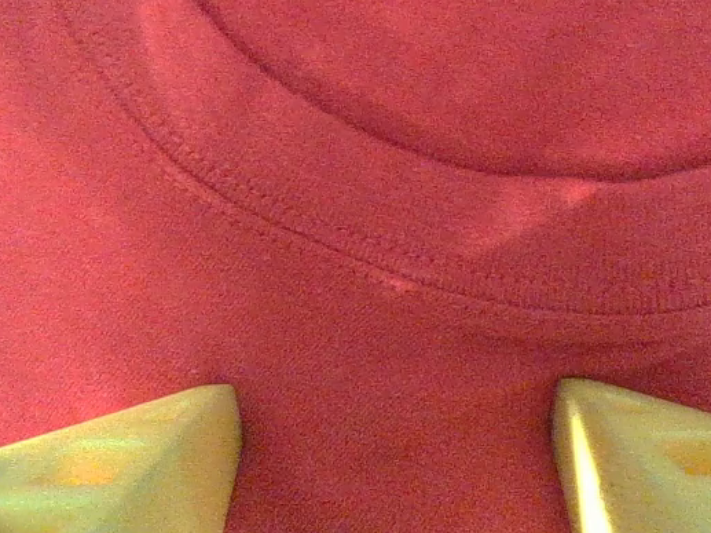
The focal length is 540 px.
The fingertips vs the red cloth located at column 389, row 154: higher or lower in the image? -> lower
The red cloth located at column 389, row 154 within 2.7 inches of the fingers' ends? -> yep
